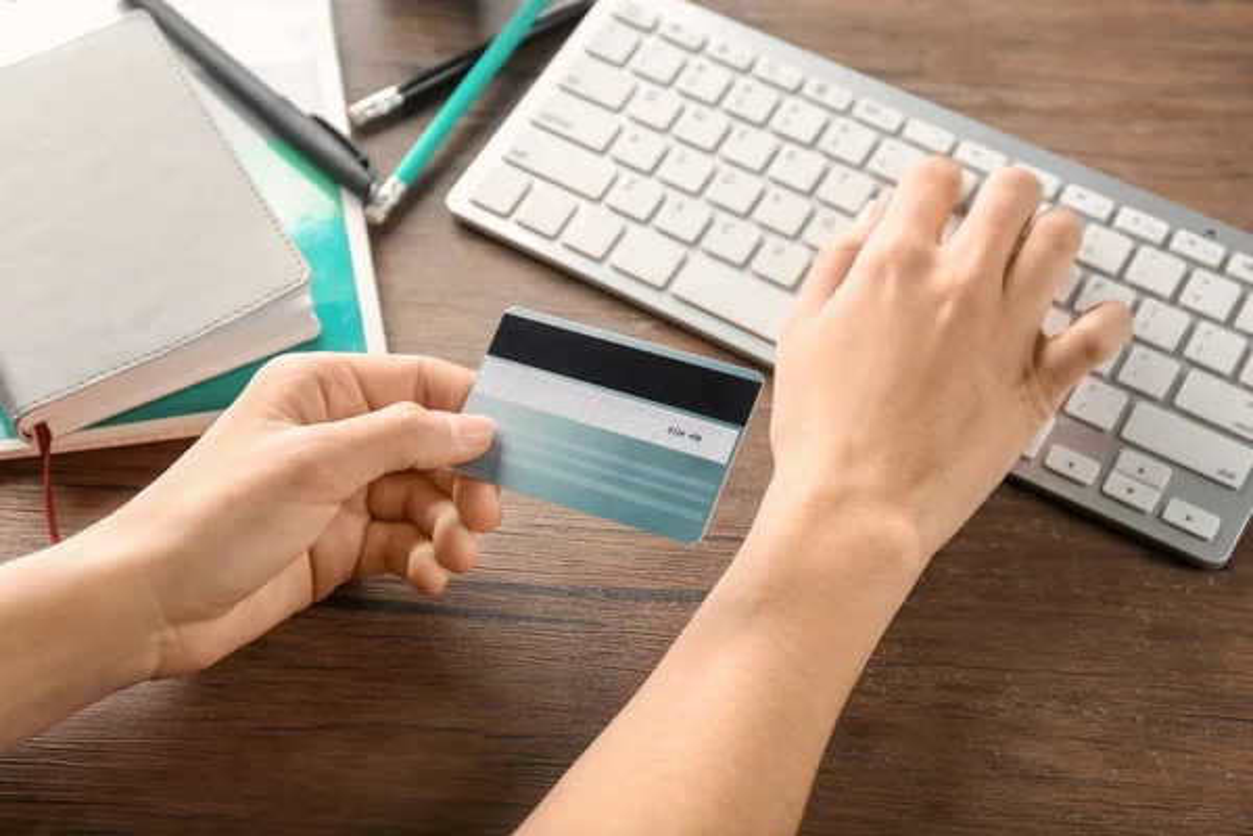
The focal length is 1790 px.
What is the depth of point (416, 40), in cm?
69.8
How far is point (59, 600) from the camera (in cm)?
52.6
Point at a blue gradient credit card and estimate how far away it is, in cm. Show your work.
Position in the image: (610, 423)
Edge pixels: (475, 383), (734, 458)
Apparent size = √((734 - 475)² + (458 - 383)²) = 270 px
Physical size ≈ 8.3 cm
Depth = focal length × physical size / apparent size = 1790 × 8.3 / 270 = 55.0 cm
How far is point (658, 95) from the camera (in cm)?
66.2
